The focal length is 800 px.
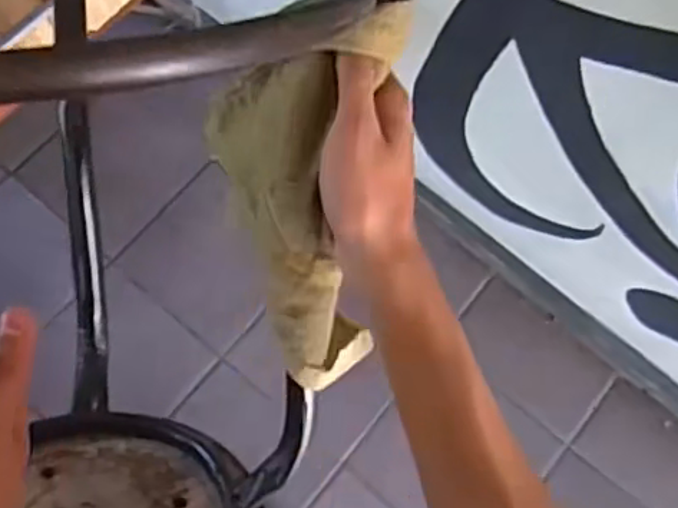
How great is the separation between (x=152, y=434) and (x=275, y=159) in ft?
0.980

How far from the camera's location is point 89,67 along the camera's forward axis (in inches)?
10.09

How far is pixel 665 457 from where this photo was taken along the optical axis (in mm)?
1499

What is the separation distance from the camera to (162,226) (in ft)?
4.992

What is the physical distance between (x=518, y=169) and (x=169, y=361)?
2.421ft

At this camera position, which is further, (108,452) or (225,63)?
(108,452)

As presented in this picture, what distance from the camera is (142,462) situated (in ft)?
2.029

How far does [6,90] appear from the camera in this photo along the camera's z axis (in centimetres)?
24.4

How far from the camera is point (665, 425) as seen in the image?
5.000 feet

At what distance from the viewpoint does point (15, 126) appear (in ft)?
3.183

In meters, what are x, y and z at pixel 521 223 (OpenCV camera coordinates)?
(0.313, -0.055, 1.411)

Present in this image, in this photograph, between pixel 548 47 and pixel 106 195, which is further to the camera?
pixel 106 195

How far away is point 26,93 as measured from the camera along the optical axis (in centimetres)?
24.8

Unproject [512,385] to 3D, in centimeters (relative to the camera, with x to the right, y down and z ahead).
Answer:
(32.3, 24.5, 154.8)

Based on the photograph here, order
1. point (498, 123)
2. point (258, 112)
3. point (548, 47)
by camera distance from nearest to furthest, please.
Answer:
point (258, 112)
point (548, 47)
point (498, 123)

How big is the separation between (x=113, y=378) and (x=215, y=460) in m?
1.005

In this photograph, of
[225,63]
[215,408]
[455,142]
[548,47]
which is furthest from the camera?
[215,408]

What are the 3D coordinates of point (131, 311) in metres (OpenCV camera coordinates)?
(-0.407, 0.110, 1.541)

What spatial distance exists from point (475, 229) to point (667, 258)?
402 mm

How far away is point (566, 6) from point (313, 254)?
61.2 cm

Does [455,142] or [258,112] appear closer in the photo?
[258,112]

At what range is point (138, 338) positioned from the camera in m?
1.540

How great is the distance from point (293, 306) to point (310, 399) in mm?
74
